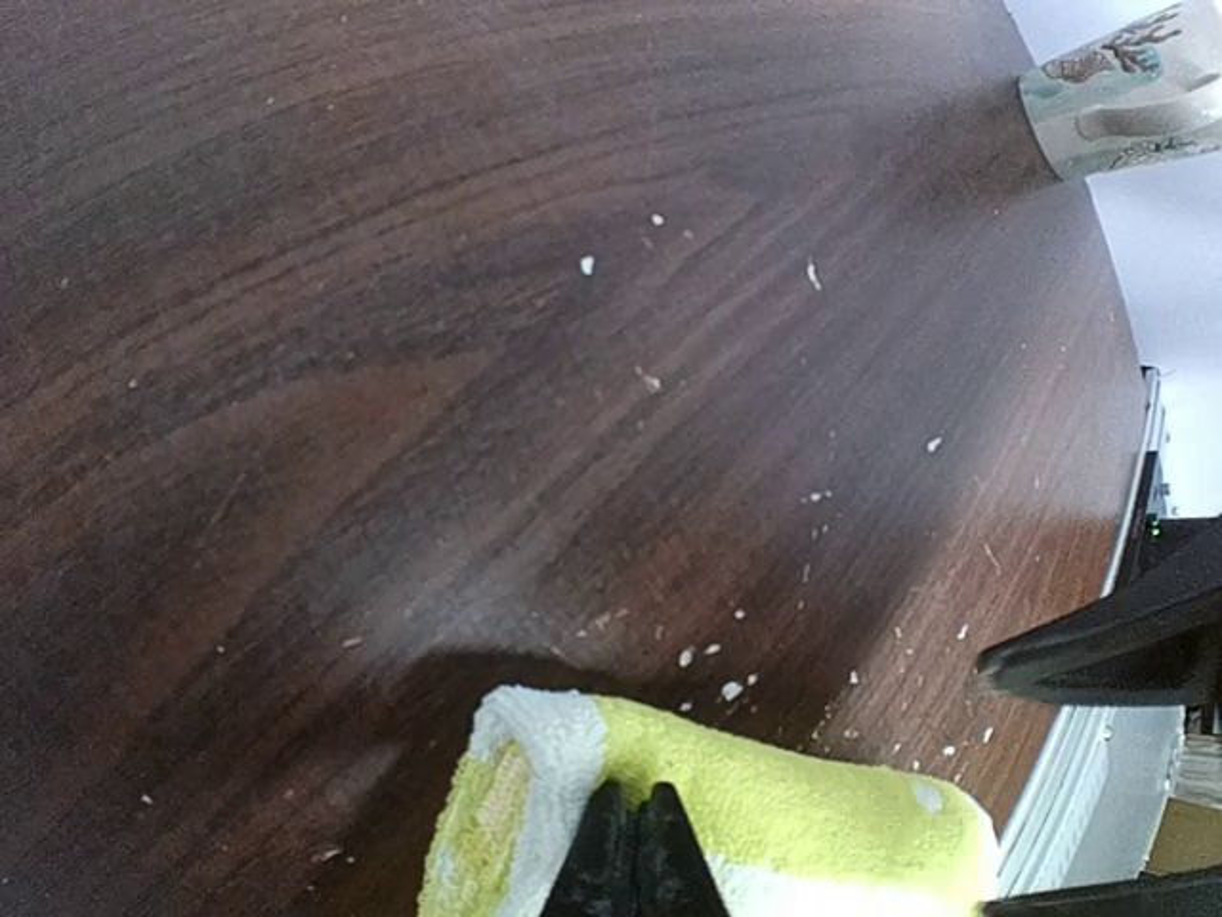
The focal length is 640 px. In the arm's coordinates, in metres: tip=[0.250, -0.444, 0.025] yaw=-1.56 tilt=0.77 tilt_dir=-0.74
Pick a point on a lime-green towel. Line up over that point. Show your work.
Lime-green towel: pixel (804, 835)
Spot straight below the gripper: (576, 777)
Error right in the image ≈ 0.027 m
Error up in the image ≈ -0.008 m
Image right, in the arm's axes = (cos(yaw), sin(yaw)) = (cos(-1.56), sin(-1.56)) = (0.011, -1.000)
Image up, in the arm's axes = (-sin(yaw), cos(yaw)) = (1.000, 0.011)
Move = error right * image right + error up * image up = 0.027 * (0.011, -1.000) + (-0.008) * (1.000, 0.011) = (-0.008, -0.027) m
Goal = tip + move = (0.250, -0.444) + (-0.008, -0.027) = (0.242, -0.471) m
Distance to move = sqrt((-0.008)^2 + (-0.027)^2) = 0.028 m
Lined up already (within 0.02 m)? 0.028 >= 0.02, so no
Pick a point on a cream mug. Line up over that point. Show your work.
Cream mug: pixel (1127, 100)
Spot straight below the gripper: (576, 777)
Error right in the image ≈ 0.280 m
Error up in the image ≈ 0.267 m
Image right, in the arm's axes = (cos(yaw), sin(yaw)) = (cos(-1.56), sin(-1.56)) = (0.011, -1.000)
Image up, in the arm's axes = (-sin(yaw), cos(yaw)) = (1.000, 0.011)
Move = error right * image right + error up * image up = 0.280 * (0.011, -1.000) + 0.267 * (1.000, 0.011) = (0.270, -0.277) m
Goal = tip + move = (0.250, -0.444) + (0.270, -0.277) = (0.520, -0.721) m
Distance to move = sqrt(0.270^2 + (-0.277)^2) = 0.387 m
Lined up already (within 0.02 m)? 0.387 >= 0.02, so no
